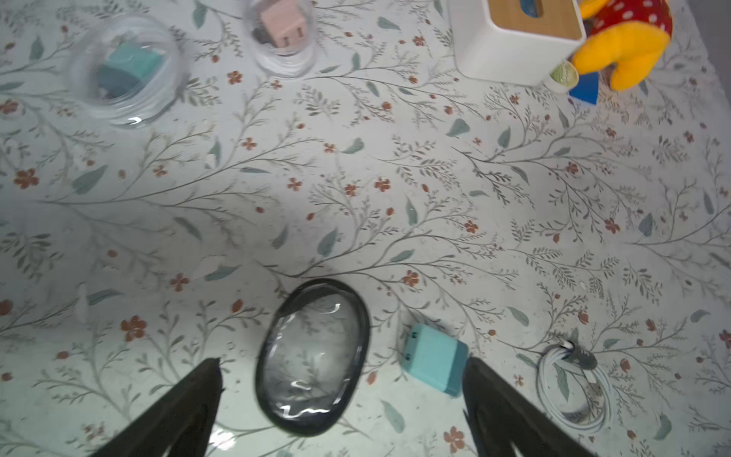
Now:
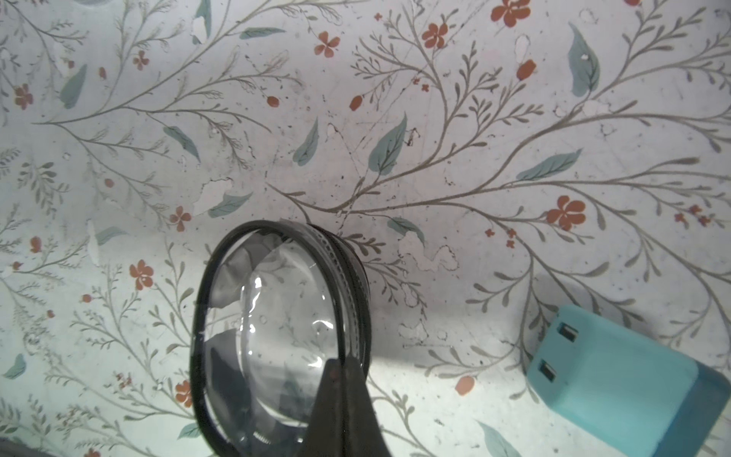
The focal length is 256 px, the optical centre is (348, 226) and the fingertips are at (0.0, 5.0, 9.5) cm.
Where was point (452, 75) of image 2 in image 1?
[358, 209]
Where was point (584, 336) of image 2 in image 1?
[419, 334]
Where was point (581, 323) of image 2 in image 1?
[419, 328]
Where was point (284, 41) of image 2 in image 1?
[269, 178]
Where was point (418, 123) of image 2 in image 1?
[343, 231]
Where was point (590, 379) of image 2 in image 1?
[422, 354]
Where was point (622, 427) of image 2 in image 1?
[436, 375]
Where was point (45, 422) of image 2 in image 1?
out of view
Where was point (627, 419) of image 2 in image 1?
[436, 369]
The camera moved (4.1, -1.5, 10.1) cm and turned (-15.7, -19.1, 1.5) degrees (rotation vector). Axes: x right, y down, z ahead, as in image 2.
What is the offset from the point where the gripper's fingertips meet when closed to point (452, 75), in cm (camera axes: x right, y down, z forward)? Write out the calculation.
Same point in image 1: (358, 209)
Lens distortion: small, but non-square pixels can throw off triangulation
Depth by eye ≈ 12.8 cm
Right of the camera ≈ 5.3 cm
Down from the camera ≈ -7.1 cm
Offset = (right, down, depth) - fingertips = (5.3, -7.1, 12.8) - (0.0, 5.0, 9.5) = (5.3, -12.1, 3.3) cm
Would closing now pinch that exact spot? no
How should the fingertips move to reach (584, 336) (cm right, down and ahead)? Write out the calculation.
Same point in image 1: (419, 334)
Lens distortion: small, but non-square pixels can throw off triangulation
Depth by eye ≈ 9.8 cm
Right of the camera ≈ 9.1 cm
Down from the camera ≈ 4.0 cm
Offset = (right, down, depth) - fingertips = (9.1, 4.0, 9.8) - (0.0, 5.0, 9.5) = (9.1, -1.0, 0.3) cm
Would closing now pinch that exact spot? no
